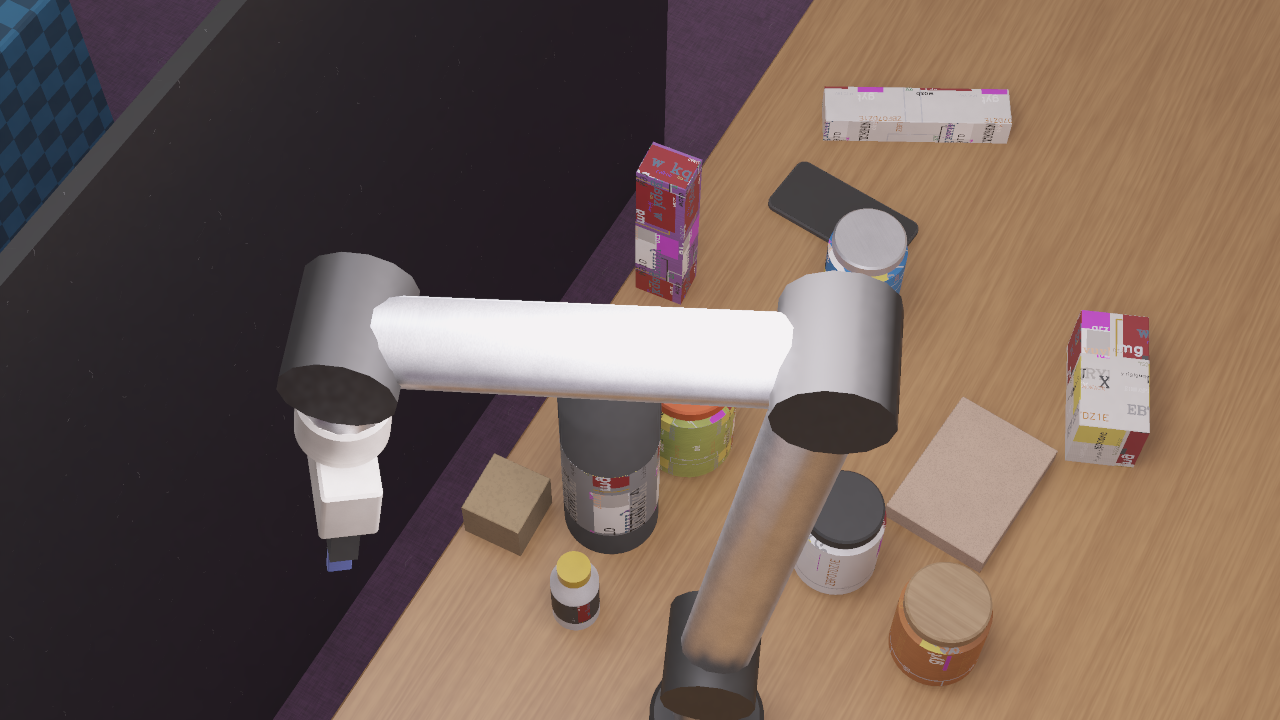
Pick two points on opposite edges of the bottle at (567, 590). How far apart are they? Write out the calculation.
Actual size ≈ 4.3 cm
Edges: (550, 590), (599, 590)
Size in the image = 599 - 550 = 49 px
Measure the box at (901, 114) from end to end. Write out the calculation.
Actual size ≈ 19.4 cm
Edges: (822, 113), (1010, 116)
Size in the image = √((1010 - 822)² + (116 - 113)²) = 188 px
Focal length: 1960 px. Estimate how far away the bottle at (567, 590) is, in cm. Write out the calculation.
Distance = focal length · actual size / size in the image = 1960 · 4.3 / 49 = 172.0 cm
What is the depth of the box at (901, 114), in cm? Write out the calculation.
Distance = focal length · actual size / size in the image = 1960 · 19.4 / 188 = 202.3 cm
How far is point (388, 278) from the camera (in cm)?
122.5
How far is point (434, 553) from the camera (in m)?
2.722
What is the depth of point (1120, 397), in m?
1.815
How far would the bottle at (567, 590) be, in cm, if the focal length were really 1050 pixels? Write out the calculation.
Distance = focal length · actual size / size in the image = 1050 · 4.3 / 49 = 92.1 cm
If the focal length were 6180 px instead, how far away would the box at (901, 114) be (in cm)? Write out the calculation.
Distance = focal length · actual size / size in the image = 6180 · 19.4 / 188 = 637.7 cm
